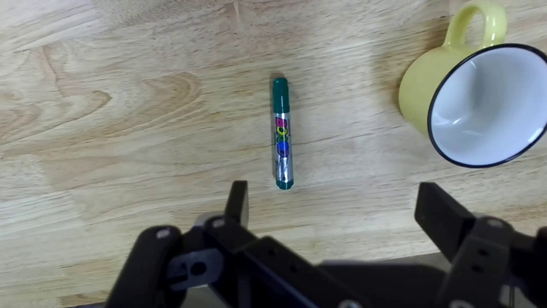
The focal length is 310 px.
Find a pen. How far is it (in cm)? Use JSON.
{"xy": [283, 137], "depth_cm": 32.0}
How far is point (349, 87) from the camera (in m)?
0.318
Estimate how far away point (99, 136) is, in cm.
34.1
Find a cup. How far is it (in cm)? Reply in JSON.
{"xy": [421, 90], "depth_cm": 26.1}
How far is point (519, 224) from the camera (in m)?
0.378
